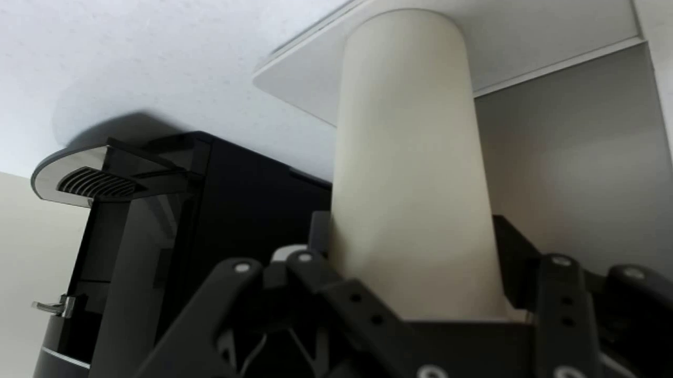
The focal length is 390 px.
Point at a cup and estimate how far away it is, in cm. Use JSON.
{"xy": [409, 147], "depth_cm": 14.8}
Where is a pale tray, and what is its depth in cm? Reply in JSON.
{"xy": [547, 44], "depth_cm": 18.7}
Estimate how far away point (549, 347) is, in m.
0.077
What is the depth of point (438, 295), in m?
0.127
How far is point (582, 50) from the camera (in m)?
0.188
